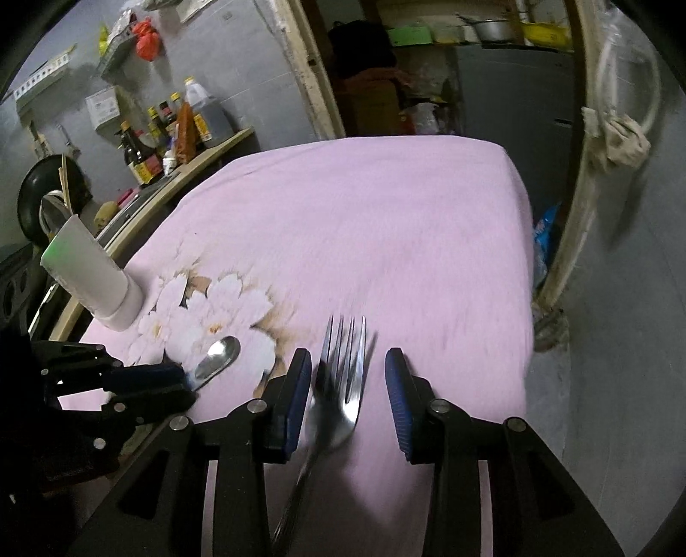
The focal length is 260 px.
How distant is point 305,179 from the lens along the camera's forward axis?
26.9 cm

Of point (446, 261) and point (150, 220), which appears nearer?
point (446, 261)

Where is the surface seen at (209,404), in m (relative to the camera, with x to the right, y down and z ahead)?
(-0.081, 0.069, 0.132)

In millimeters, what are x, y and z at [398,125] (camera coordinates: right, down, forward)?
(302, -938, 1277)

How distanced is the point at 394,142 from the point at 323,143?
10.5 centimetres

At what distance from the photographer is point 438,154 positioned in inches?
9.61

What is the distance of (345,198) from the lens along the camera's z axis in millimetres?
227

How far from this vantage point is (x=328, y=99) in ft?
1.851

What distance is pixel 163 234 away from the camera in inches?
11.91

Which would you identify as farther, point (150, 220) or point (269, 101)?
point (269, 101)

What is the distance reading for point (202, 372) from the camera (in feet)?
0.482

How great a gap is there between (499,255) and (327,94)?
653mm

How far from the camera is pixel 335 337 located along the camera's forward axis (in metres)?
0.145

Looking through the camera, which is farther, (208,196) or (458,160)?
(208,196)

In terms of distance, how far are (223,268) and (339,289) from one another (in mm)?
112

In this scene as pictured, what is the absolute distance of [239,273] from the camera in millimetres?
199

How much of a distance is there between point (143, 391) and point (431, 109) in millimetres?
1650

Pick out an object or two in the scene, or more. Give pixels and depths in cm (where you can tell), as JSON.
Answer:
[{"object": "steel fork", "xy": [339, 386], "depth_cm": 12.5}, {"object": "white cup-like holder", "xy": [92, 279]}]
